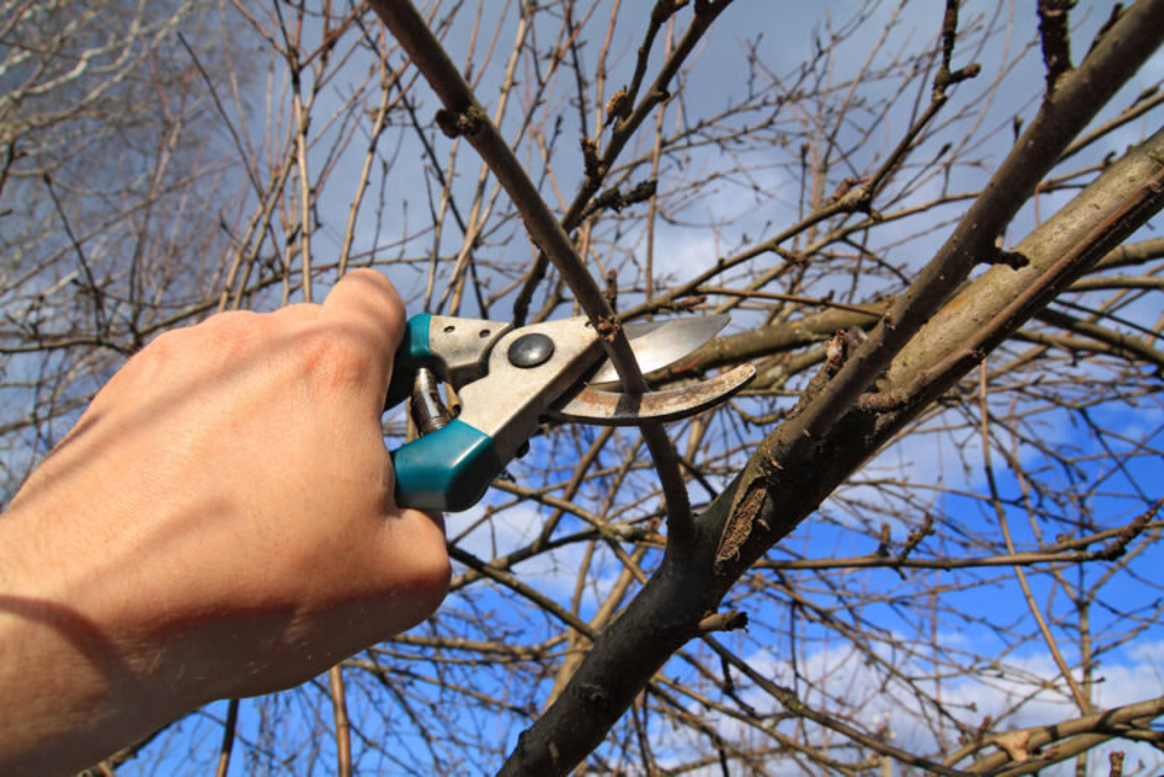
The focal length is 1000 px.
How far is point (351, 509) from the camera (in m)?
0.253
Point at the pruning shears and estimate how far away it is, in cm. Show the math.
Location: (527, 395)
Edges: (387, 406), (751, 365)
Span in pixels = sqrt((751 - 387)**2 + (406 - 365)**2) = 366 px
True span ~ 11.7 cm
Depth = focal length * true span / span in pixels = 1000 * 11.7 / 366 = 32.0 cm
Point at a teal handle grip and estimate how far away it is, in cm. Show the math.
Location: (445, 469)
Edges: (396, 486), (496, 451)
Span in pixels = sqrt((496 - 396)**2 + (486 - 451)**2) = 106 px
True span ~ 3.0 cm
Depth = focal length * true span / span in pixels = 1000 * 3.0 / 106 = 28.3 cm
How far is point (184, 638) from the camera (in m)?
0.234
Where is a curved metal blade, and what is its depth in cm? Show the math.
Location: (652, 400)
Edges: (552, 415), (754, 376)
Span in pixels = sqrt((754 - 552)**2 + (415 - 376)**2) = 206 px
True span ~ 6.1 cm
Depth = focal length * true span / span in pixels = 1000 * 6.1 / 206 = 29.6 cm
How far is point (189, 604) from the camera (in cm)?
23.3
